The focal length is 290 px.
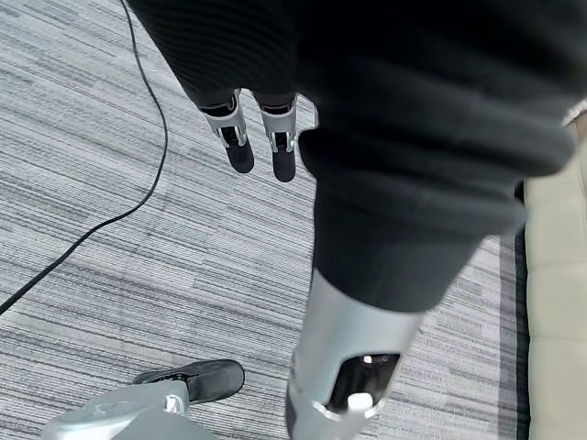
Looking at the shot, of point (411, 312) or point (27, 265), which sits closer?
point (411, 312)

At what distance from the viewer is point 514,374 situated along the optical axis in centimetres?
80.6

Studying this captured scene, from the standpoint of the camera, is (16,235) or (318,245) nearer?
(318,245)

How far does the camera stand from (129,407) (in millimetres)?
265

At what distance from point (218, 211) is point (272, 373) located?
36.0 centimetres

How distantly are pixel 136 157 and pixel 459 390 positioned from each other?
0.931 meters

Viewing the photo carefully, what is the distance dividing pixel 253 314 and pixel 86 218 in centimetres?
37.3

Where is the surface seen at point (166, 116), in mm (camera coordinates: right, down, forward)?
(-300, -269, 648)

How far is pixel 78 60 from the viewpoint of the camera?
0.621 m

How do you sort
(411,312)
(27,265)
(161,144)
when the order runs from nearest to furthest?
(411,312)
(27,265)
(161,144)

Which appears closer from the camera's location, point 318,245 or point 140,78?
point 318,245

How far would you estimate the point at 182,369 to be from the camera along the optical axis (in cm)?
53.3

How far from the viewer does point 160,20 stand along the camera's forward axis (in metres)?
0.073

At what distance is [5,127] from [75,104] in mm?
131

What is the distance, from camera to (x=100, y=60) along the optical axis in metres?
0.637

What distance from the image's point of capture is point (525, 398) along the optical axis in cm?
79.6

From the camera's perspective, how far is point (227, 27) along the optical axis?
71mm

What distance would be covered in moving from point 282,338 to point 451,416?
464 mm

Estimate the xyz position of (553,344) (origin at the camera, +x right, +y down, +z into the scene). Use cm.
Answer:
(67.3, 28.6, 76.0)

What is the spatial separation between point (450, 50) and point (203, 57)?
0.066 metres

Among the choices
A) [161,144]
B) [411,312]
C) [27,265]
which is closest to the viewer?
[411,312]

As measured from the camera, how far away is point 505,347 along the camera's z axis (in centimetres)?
82.4

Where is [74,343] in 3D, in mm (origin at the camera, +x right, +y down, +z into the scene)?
(-393, 187, 502)
